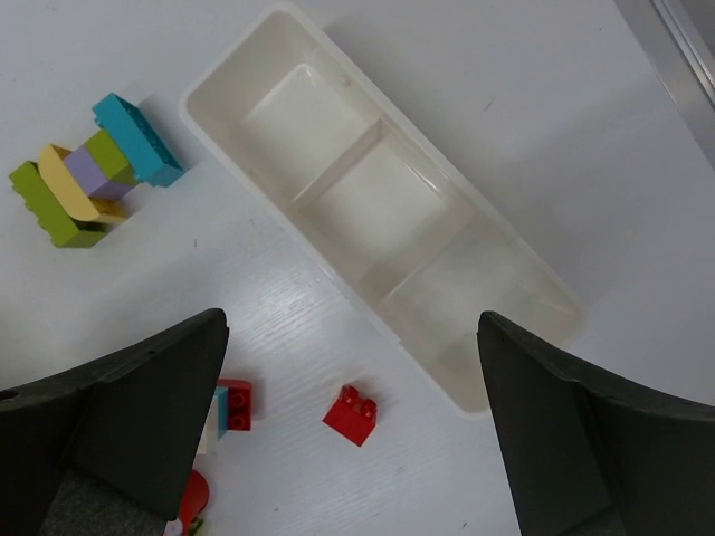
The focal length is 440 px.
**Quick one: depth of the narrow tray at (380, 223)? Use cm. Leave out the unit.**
31.7

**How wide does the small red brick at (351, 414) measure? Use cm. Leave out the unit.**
3.2

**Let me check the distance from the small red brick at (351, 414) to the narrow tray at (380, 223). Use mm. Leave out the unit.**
134

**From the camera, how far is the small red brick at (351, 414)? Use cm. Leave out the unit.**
29.4

